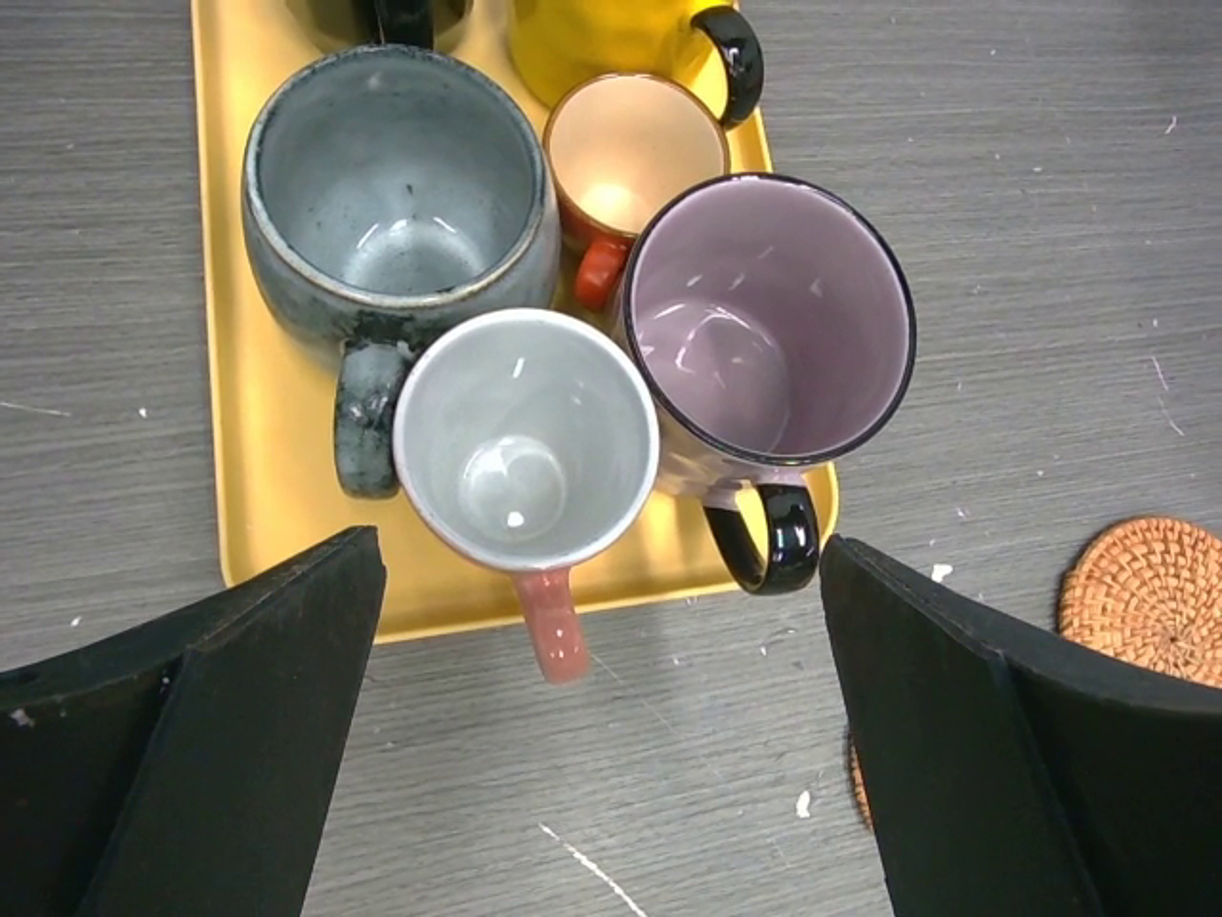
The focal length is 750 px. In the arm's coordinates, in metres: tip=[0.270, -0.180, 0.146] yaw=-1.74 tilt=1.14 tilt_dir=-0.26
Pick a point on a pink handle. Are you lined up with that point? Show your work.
Pink handle: pixel (545, 597)
Spot straight below the gripper: (569, 567)
Offset right in the image ≈ -0.004 m
Offset up in the image ≈ -0.006 m
Image right, in the arm's axes = (cos(yaw), sin(yaw)) = (cos(-1.74), sin(-1.74)) = (-0.168, -0.986)
Image up, in the arm's axes = (-sin(yaw), cos(yaw)) = (0.986, -0.168)
Move = offset right × image right + offset up × image up = -0.004 × (-0.168, -0.986) + (-0.006) × (0.986, -0.168) = (-0.005, 0.005) m
Target = tip + move = (0.270, -0.180) + (-0.005, 0.005) = (0.265, -0.175) m
Length of the move = √((-0.005)² + 0.005²) = 0.007 m
Lined up (within 0.02 m)? 0.007 < 0.02, so yes
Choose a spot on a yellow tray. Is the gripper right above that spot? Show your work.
Yellow tray: pixel (281, 501)
Spot straight below the gripper: (569, 567)
Offset right in the image ≈ -0.088 m
Offset up in the image ≈ 0.030 m
Image right, in the arm's axes = (cos(yaw), sin(yaw)) = (cos(-1.74), sin(-1.74)) = (-0.168, -0.986)
Image up, in the arm's axes = (-sin(yaw), cos(yaw)) = (0.986, -0.168)
Move = offset right × image right + offset up × image up = -0.088 × (-0.168, -0.986) + 0.030 × (0.986, -0.168) = (0.044, 0.082) m
Target = tip + move = (0.270, -0.180) + (0.044, 0.082) = (0.314, -0.098) m
Length of the move = √(0.044² + 0.082²) = 0.093 m
Lined up (within 0.02 m)? 0.093 ≥ 0.02, so no
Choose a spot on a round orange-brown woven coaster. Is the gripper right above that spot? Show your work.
Round orange-brown woven coaster: pixel (1142, 591)
Spot straight below the gripper: (569, 567)
Offset right in the image ≈ 0.256 m
Offset up in the image ≈ 0.005 m (measured parallel to the ground, though from here the point appears below the landing spot)
Image right, in the arm's axes = (cos(yaw), sin(yaw)) = (cos(-1.74), sin(-1.74)) = (-0.168, -0.986)
Image up, in the arm's axes = (-sin(yaw), cos(yaw)) = (0.986, -0.168)
Move = offset right × image right + offset up × image up = 0.256 × (-0.168, -0.986) + 0.005 × (0.986, -0.168) = (-0.038, -0.253) m
Target = tip + move = (0.270, -0.180) + (-0.038, -0.253) = (0.232, -0.433) m
Length of the move = √((-0.038)² + (-0.253)²) = 0.256 m
Lined up (within 0.02 m)? 0.256 ≥ 0.02, so no
